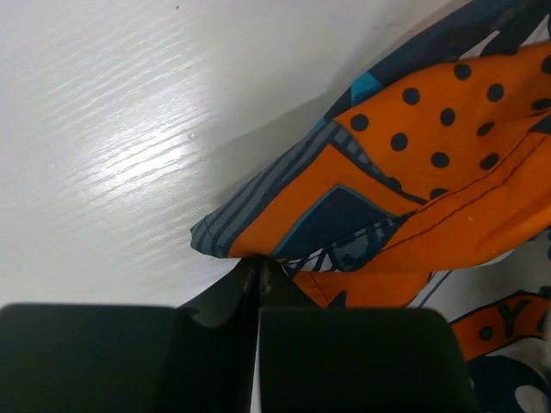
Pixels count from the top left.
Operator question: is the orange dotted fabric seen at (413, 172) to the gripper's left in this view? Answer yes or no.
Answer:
no
